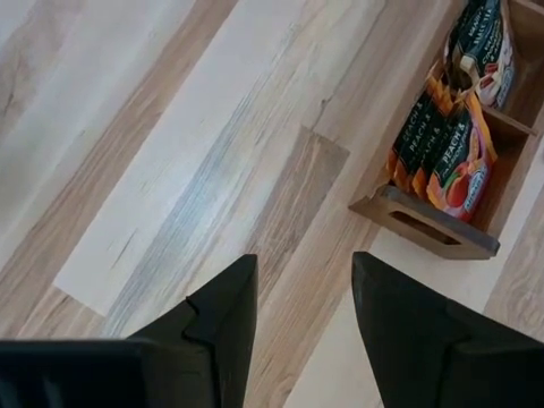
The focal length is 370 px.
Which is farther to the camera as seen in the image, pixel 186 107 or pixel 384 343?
pixel 186 107

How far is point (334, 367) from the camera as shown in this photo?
24.0cm

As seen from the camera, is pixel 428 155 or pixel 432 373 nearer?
pixel 432 373

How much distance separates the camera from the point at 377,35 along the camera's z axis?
0.902 feet

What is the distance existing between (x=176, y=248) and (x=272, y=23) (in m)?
0.180

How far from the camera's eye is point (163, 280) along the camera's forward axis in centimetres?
24.7

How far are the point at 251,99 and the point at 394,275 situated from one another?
207 mm

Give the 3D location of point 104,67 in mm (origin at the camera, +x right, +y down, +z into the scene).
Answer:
(-122, -100, 268)

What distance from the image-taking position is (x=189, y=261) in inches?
9.81

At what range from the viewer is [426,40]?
0.275 metres

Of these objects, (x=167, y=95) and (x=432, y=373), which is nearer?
(x=432, y=373)

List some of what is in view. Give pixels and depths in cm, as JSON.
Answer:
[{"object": "tray", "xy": [440, 227], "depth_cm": 19.3}]

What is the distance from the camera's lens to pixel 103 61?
26.8 centimetres

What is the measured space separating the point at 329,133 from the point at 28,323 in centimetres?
24.1

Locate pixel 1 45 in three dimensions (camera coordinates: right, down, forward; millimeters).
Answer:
(-198, -116, 268)

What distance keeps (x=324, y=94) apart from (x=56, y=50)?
0.200 m

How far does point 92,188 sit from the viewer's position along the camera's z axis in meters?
0.255

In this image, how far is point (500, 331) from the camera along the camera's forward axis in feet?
0.200
